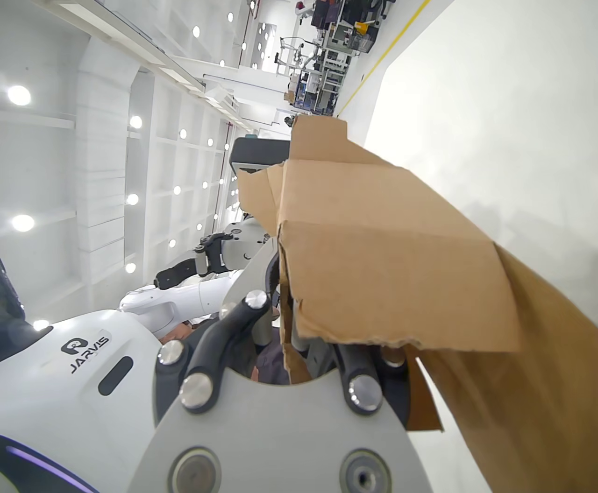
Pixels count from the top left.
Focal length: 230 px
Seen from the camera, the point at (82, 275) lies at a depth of 3995 millimeters.
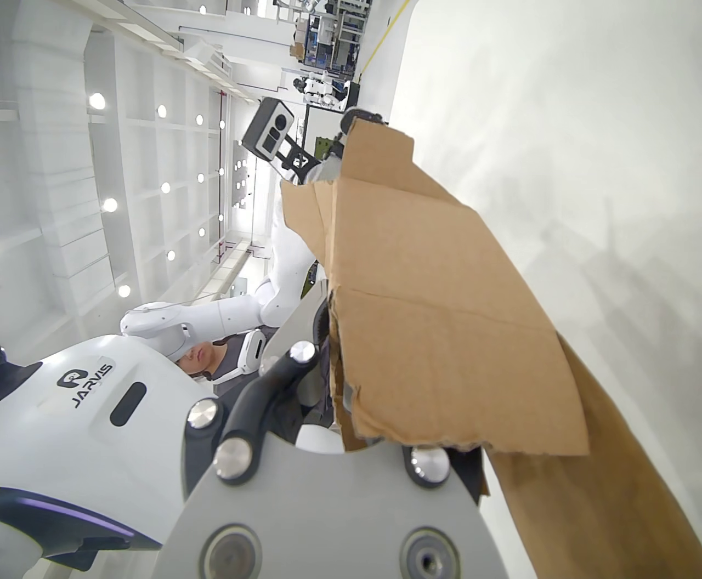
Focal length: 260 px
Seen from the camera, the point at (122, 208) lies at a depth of 4238 millimeters.
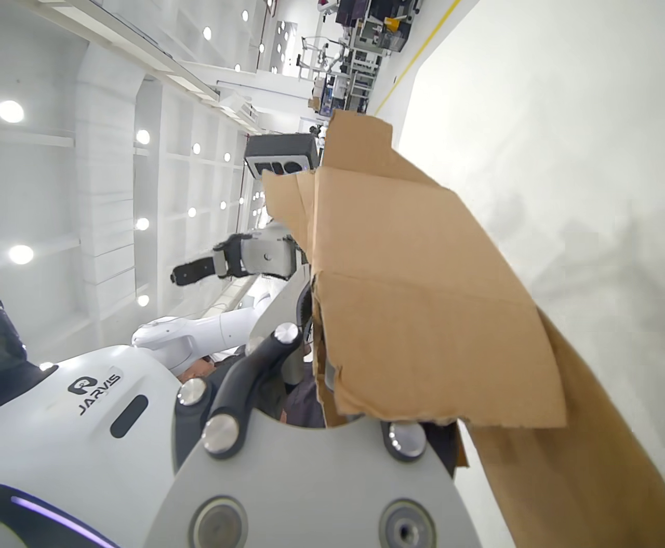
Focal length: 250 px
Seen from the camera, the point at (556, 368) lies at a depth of 69 millimeters.
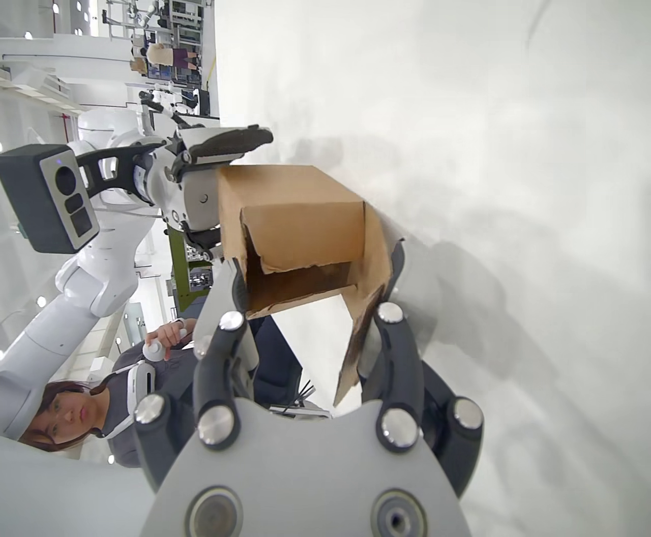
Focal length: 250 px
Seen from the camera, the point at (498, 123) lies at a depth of 84 millimeters.
